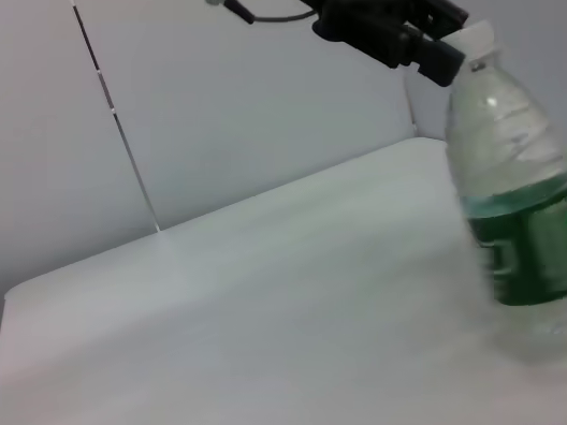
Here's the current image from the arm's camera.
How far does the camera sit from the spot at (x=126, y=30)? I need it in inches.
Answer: 31.3 in
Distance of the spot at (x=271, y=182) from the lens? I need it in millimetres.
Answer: 909 mm
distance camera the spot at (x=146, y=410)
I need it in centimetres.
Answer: 46.0 cm
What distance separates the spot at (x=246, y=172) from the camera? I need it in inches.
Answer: 35.2 in
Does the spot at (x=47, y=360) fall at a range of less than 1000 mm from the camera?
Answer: yes
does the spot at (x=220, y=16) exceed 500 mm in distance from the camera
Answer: yes
